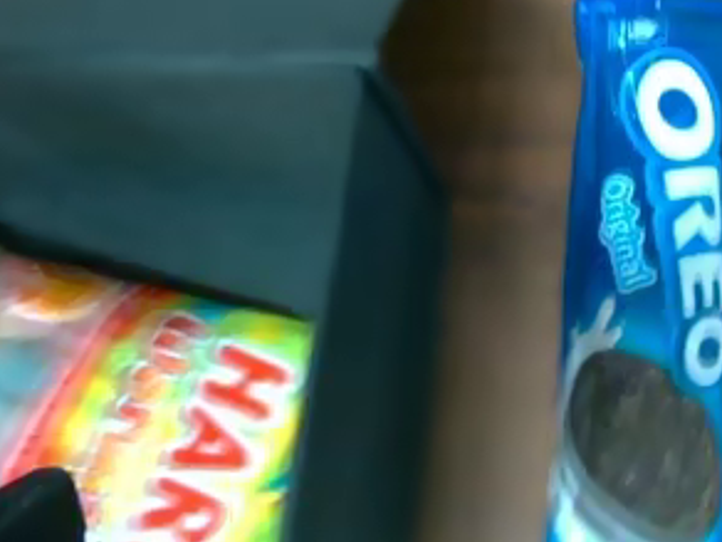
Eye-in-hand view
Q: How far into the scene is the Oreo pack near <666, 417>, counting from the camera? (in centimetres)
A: 17.6
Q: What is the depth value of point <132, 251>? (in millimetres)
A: 282
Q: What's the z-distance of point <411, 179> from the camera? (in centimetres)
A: 22.1
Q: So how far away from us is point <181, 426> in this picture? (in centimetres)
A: 23.5
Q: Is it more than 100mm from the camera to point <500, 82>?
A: Yes.
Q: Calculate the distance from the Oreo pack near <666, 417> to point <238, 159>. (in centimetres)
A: 14.1
